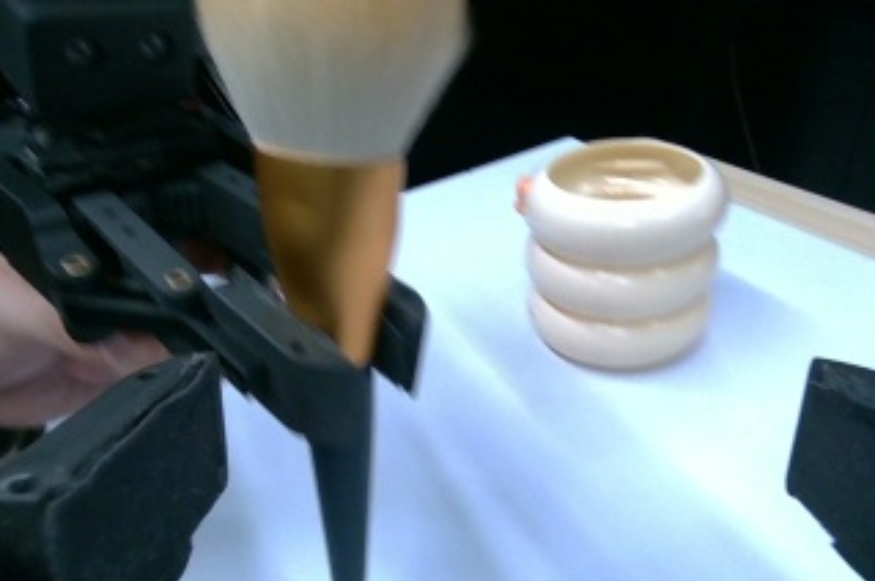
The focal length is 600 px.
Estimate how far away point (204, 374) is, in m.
0.08
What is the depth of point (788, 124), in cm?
132.7
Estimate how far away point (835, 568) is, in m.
0.23
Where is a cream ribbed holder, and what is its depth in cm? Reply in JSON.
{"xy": [624, 206], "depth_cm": 27.1}
